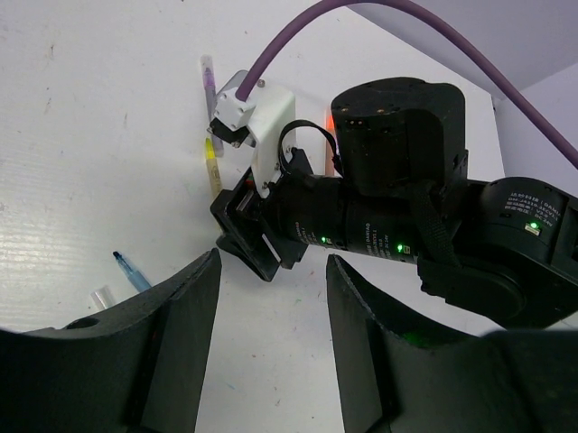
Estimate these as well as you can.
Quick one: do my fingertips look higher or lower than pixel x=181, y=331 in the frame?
Higher.

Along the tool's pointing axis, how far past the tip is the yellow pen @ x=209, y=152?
Around 21.5 centimeters.

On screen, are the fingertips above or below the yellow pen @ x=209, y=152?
Below.

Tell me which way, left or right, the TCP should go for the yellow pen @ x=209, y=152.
Left.

